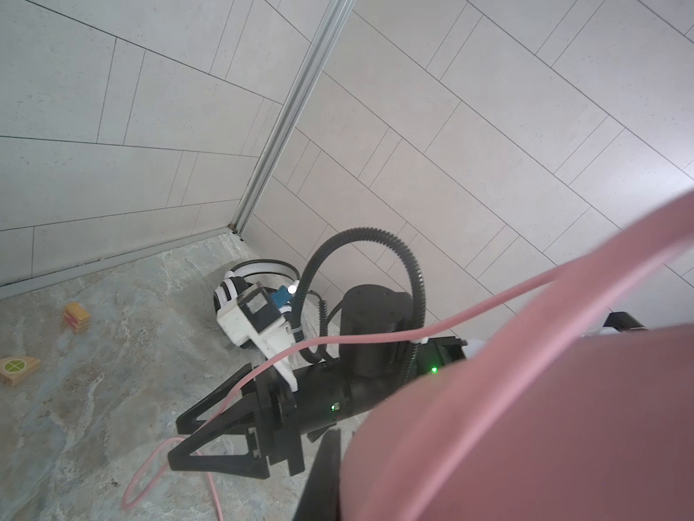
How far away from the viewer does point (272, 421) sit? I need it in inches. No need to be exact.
9
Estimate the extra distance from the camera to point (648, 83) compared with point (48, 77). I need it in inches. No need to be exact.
9
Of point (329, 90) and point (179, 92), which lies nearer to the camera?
point (179, 92)
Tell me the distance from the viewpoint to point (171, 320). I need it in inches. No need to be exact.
19
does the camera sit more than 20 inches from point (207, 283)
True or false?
True.
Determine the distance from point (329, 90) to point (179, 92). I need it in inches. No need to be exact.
14
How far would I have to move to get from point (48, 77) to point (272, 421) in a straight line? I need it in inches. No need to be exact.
16
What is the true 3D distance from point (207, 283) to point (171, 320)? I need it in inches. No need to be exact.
5
